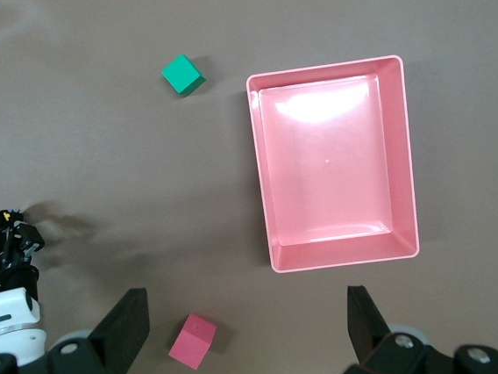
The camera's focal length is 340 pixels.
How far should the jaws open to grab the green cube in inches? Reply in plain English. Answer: I'd put it at 2.0 in.
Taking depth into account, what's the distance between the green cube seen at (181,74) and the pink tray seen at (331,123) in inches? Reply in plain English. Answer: Around 10.9 in.
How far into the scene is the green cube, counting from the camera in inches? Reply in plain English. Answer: 22.7 in or so.
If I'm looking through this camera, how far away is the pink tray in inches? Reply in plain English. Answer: Looks like 24.5 in.
